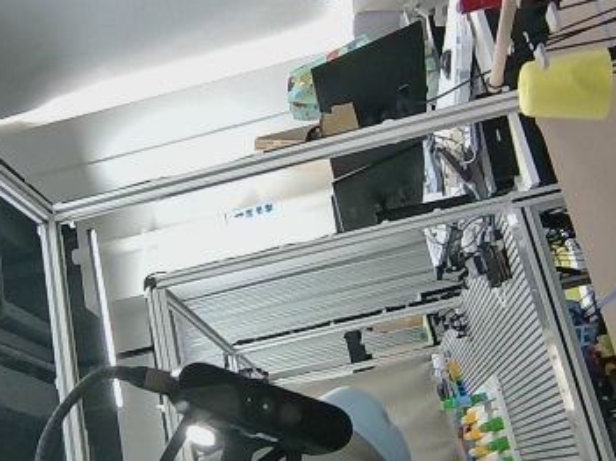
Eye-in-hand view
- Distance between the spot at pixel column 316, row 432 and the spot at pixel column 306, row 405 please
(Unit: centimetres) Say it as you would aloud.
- One centimetre.
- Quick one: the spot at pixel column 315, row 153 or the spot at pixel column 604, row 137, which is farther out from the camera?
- The spot at pixel column 315, row 153.
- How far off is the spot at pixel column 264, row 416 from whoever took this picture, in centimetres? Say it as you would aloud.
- Thirty-three centimetres.
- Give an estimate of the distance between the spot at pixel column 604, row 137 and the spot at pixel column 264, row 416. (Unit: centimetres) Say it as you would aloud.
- Sixty-six centimetres.
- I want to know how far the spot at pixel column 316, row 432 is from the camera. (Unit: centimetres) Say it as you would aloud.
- Thirty-four centimetres.
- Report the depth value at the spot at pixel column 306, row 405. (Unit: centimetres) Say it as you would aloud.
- Thirty-four centimetres.
